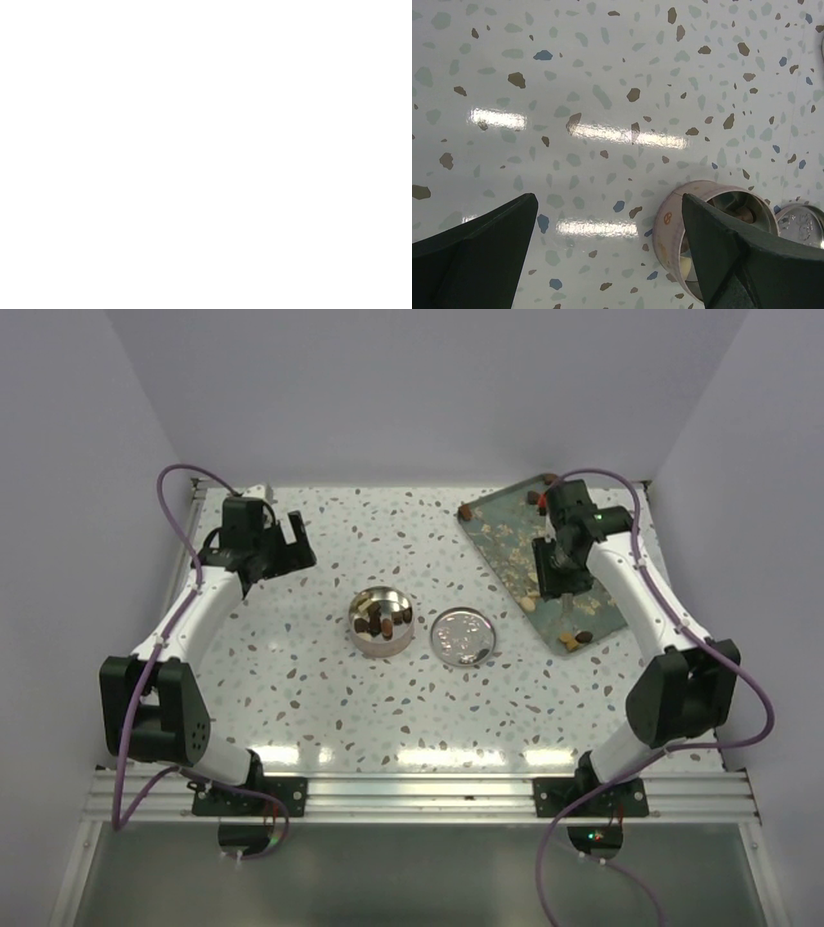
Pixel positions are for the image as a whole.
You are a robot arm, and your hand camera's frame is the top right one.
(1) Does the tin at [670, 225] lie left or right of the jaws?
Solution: Right
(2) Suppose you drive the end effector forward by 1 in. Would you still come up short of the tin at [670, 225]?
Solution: Yes
